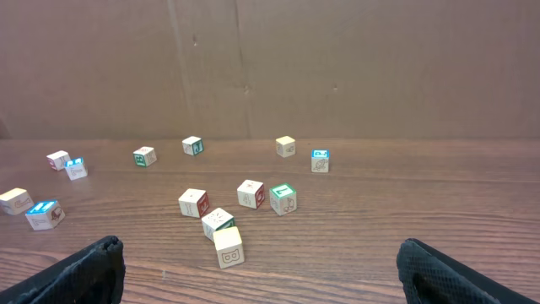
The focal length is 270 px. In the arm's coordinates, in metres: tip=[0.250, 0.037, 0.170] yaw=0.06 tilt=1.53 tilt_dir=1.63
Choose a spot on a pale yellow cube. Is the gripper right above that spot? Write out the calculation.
Pale yellow cube: pixel (228, 240)
Going straight down, the gripper lands: below the image
Error right in the image ~ -0.057 m
Error up in the image ~ 0.165 m
Image right, in the arm's axes = (cos(yaw), sin(yaw)) = (cos(0.06), sin(0.06)) = (0.998, 0.060)
Image up, in the arm's axes = (-sin(yaw), cos(yaw)) = (-0.060, 0.998)
Move = error right * image right + error up * image up = -0.057 * (0.998, 0.060) + 0.165 * (-0.060, 0.998) = (-0.067, 0.161) m
Target = tip + move = (0.250, 0.037) + (-0.067, 0.161) = (0.183, 0.198) m
Distance to move = sqrt((-0.067)**2 + 0.161**2) = 0.174 m
Lined up (within 0.02 m)? 0.174 >= 0.02, so no
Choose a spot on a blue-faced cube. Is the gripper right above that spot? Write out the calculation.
Blue-faced cube: pixel (45, 214)
Going straight down, the gripper lands: below the image
Error right in the image ~ -0.334 m
Error up in the image ~ 0.238 m
Image right, in the arm's axes = (cos(yaw), sin(yaw)) = (cos(0.06), sin(0.06)) = (0.998, 0.060)
Image up, in the arm's axes = (-sin(yaw), cos(yaw)) = (-0.060, 0.998)
Move = error right * image right + error up * image up = -0.334 * (0.998, 0.060) + 0.238 * (-0.060, 0.998) = (-0.348, 0.217) m
Target = tip + move = (0.250, 0.037) + (-0.348, 0.217) = (-0.098, 0.254) m
Distance to move = sqrt((-0.348)**2 + 0.217**2) = 0.410 m
Lined up (within 0.02 m)? 0.410 >= 0.02, so no
